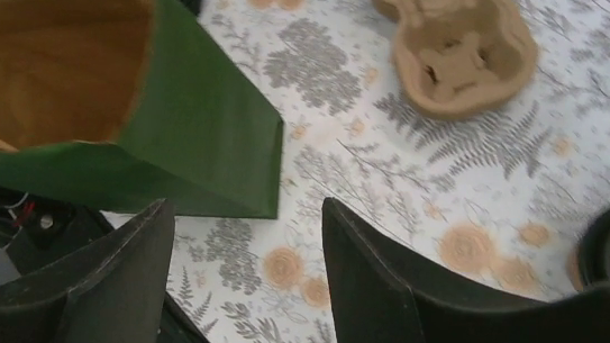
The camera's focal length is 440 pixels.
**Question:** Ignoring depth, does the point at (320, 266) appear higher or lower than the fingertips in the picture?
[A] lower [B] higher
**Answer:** A

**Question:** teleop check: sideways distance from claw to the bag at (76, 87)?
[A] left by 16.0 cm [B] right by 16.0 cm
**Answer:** A

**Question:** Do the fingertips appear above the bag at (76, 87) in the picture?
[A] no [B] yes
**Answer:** A

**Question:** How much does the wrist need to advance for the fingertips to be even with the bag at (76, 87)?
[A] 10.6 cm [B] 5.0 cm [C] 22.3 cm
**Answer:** C

